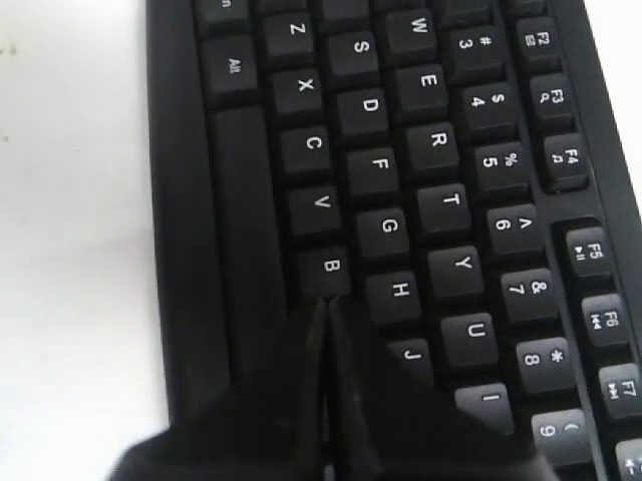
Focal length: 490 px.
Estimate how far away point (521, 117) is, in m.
0.152
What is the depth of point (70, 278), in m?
0.163
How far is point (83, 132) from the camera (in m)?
0.172
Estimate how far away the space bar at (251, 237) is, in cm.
15.1
